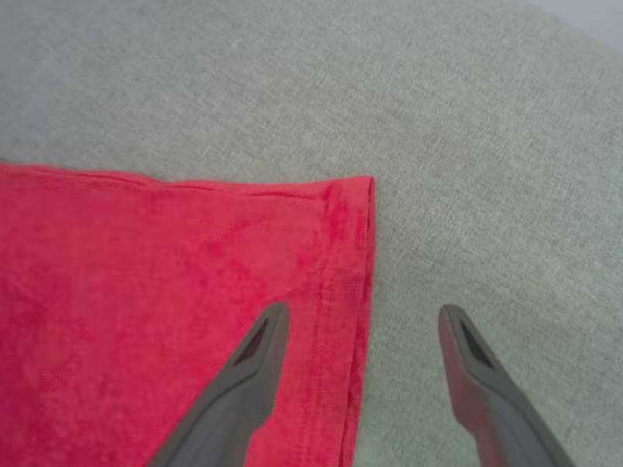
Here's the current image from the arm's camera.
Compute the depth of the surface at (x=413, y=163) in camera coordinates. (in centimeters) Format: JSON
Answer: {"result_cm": 19.0}
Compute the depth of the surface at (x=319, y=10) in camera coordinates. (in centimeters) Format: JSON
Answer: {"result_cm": 22.1}
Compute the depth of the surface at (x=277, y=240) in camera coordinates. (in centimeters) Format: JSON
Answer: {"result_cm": 17.3}
